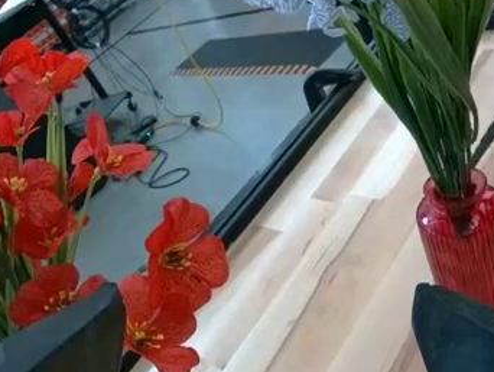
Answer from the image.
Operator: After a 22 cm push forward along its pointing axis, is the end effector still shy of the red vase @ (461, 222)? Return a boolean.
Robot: false
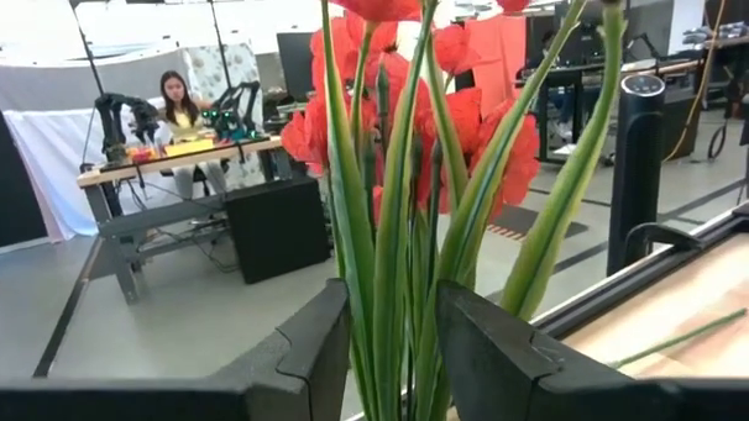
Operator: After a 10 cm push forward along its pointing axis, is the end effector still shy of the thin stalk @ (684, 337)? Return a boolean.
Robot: true
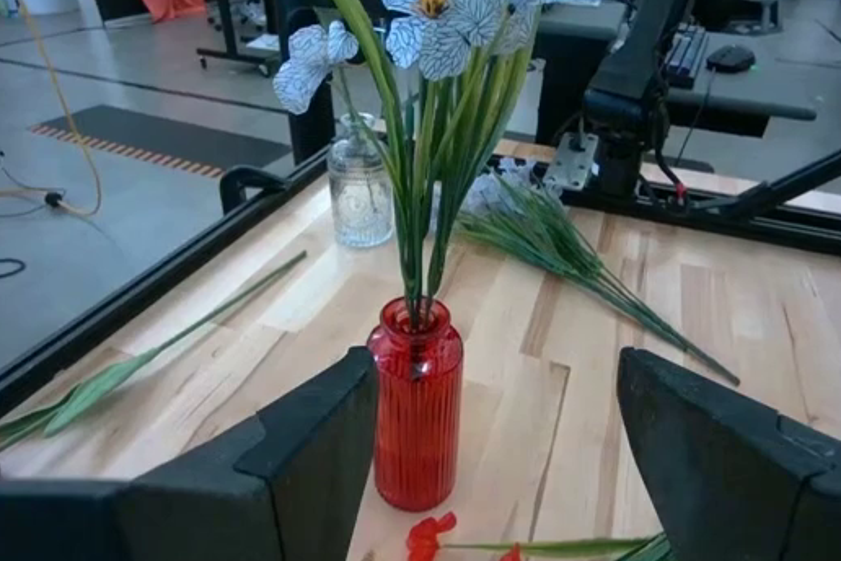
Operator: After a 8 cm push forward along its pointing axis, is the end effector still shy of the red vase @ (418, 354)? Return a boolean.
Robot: true
